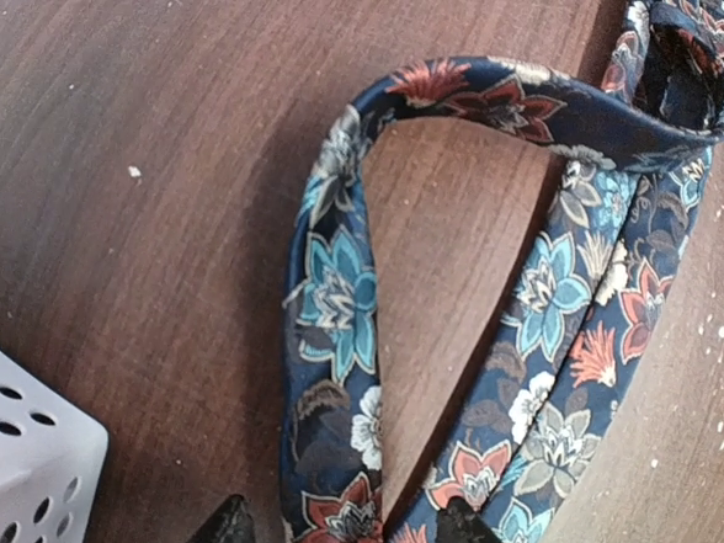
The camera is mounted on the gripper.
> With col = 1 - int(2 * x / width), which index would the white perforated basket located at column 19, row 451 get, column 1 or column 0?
column 1
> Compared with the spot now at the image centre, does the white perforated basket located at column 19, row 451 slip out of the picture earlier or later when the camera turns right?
earlier
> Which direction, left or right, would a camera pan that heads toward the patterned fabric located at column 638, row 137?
right
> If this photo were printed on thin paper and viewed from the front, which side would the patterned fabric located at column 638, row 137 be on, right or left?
right
